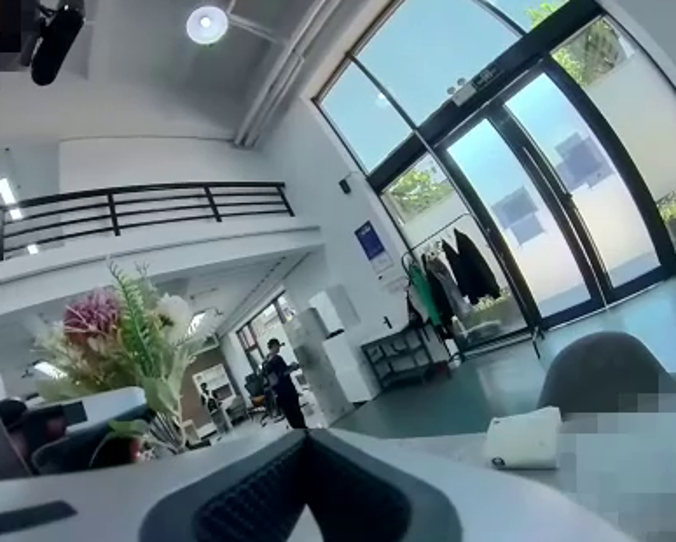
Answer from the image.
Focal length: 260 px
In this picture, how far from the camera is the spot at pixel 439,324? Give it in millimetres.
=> That's 2888 millimetres.
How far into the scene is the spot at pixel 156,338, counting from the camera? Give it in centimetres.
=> That's 22.5 centimetres.
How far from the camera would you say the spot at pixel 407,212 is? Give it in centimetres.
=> 357.7 centimetres or so.
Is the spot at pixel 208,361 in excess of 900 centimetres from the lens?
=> nope
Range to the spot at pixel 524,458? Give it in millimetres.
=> Maybe 361 millimetres.
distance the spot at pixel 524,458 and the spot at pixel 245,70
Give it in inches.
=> Straight line: 235.1 inches.
